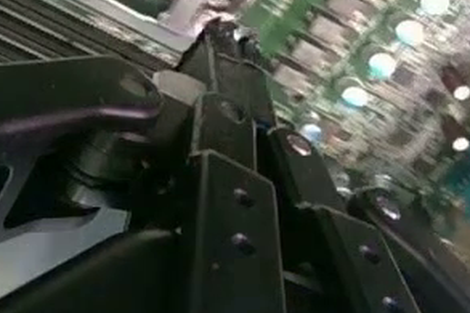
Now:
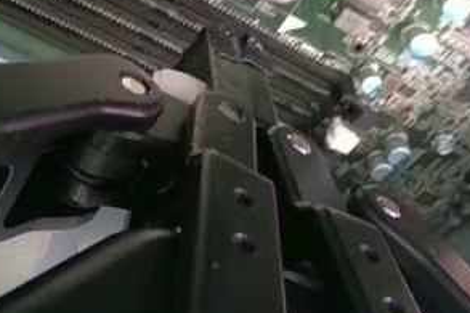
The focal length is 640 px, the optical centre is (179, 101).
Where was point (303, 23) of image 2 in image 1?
hidden
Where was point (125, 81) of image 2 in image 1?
on the gripper
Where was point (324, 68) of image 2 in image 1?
hidden
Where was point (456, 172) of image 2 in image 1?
hidden
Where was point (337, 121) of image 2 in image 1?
hidden
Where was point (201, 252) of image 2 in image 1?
on the gripper
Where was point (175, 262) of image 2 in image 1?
on the gripper
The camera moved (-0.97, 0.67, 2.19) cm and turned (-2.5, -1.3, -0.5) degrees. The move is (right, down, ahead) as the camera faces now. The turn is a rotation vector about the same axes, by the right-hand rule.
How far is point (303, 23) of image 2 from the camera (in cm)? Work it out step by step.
Same point in image 1: hidden, so can't triangulate
Depth by eye: about 20.1 cm
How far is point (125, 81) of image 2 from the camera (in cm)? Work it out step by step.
Same point in image 1: it moves with the camera, so can't triangulate
Depth by eye: about 11.0 cm
